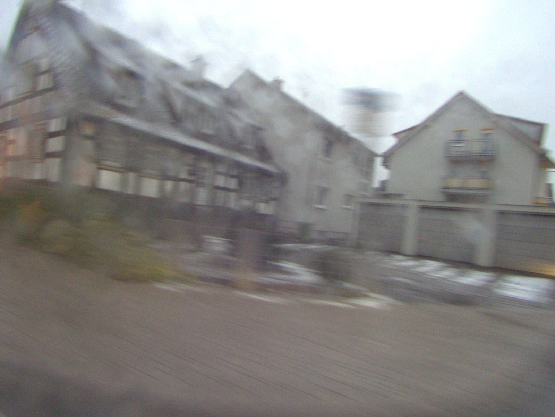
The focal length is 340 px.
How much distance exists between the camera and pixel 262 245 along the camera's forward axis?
25.2 ft

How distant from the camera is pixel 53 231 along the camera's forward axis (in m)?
6.77

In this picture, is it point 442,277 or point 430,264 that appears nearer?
point 442,277

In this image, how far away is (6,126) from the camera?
14.4 metres

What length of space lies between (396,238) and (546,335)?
35.6 ft

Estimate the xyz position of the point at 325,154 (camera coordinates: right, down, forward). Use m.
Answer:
(3.14, -3.41, 22.92)

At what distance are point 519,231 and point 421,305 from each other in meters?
9.57

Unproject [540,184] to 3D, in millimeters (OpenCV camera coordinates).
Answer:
(21071, -1816, 28295)

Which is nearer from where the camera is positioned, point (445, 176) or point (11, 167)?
point (11, 167)

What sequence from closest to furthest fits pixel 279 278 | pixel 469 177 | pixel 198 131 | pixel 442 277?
pixel 279 278
pixel 442 277
pixel 198 131
pixel 469 177

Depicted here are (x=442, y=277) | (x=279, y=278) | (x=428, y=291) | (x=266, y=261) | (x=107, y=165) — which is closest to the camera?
(x=279, y=278)

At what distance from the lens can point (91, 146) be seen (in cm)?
1166

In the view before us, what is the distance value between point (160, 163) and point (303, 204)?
8.76 metres

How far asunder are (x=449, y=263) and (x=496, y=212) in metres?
2.71

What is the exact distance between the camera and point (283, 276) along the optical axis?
24.1ft

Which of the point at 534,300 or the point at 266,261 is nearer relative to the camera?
the point at 266,261

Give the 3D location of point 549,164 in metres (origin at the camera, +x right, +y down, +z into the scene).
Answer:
(21.74, -3.38, 28.28)

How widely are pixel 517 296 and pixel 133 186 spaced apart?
508 inches

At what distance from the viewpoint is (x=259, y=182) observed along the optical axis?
19.1m

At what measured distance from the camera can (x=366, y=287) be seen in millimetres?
6679

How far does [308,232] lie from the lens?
16.9m

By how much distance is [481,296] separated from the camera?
29.4 feet

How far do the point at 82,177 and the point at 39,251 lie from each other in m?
4.70
